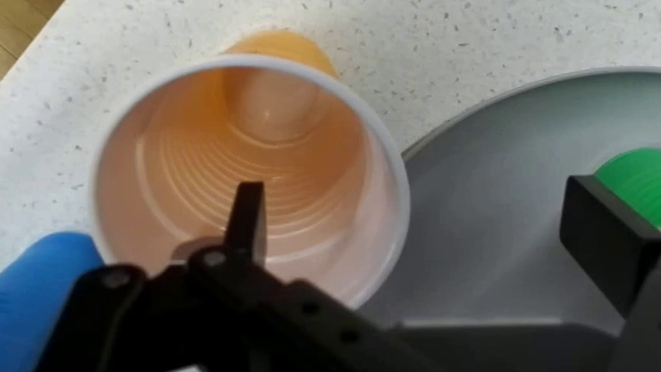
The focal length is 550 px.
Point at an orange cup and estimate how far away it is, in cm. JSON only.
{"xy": [249, 117], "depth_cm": 27.0}
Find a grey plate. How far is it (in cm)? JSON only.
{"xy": [485, 268], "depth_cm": 30.0}
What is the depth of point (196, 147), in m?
0.228
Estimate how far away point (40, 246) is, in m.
0.289
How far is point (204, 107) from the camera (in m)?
0.244
